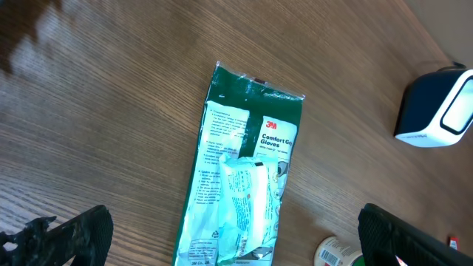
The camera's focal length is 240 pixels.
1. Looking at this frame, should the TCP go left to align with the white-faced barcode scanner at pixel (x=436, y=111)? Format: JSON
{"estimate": false}
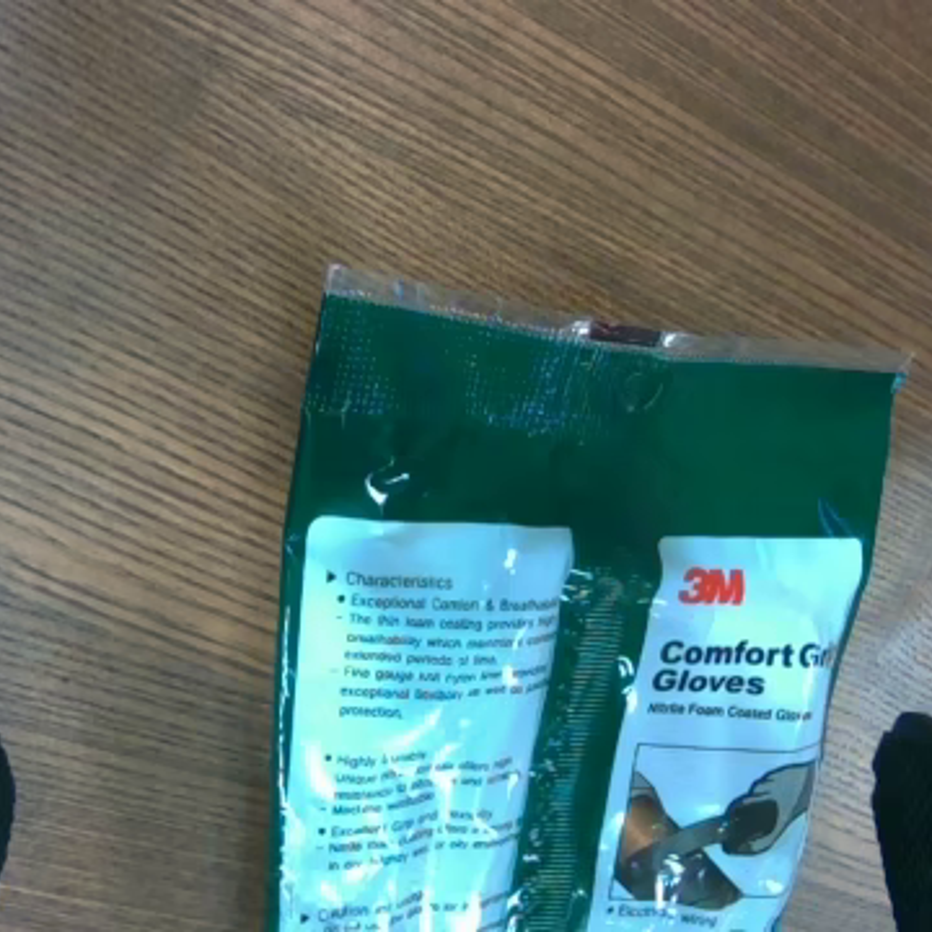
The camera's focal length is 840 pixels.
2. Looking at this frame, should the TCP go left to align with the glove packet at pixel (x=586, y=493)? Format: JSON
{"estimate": false}
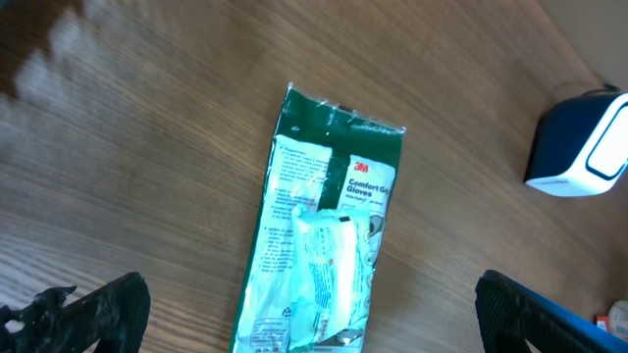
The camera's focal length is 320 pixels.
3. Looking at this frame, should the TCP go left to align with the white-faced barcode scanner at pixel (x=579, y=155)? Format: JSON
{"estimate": false}
